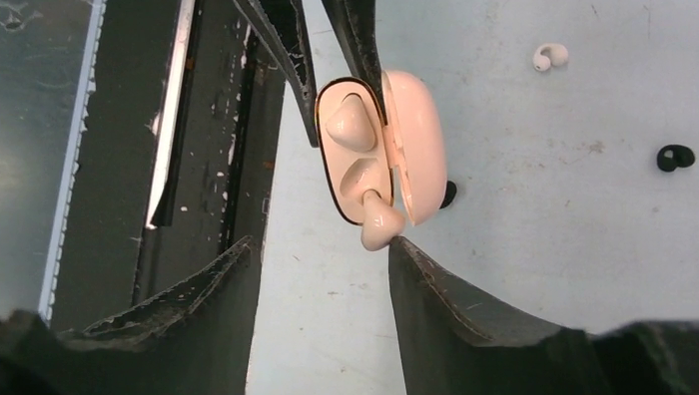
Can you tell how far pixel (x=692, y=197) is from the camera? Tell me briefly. 37.8 cm from the camera.
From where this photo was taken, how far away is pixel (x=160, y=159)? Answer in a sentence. I'd estimate 32.7 cm.
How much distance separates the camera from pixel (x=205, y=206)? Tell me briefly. Looks like 32.9 cm.
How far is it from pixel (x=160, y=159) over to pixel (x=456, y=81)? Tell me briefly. Best guess: 25.0 cm.
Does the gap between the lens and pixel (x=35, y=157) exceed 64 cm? Nope
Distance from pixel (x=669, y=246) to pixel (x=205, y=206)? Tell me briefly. approx 38.3 cm
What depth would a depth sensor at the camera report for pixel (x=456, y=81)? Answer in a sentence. It's 36.5 cm away.
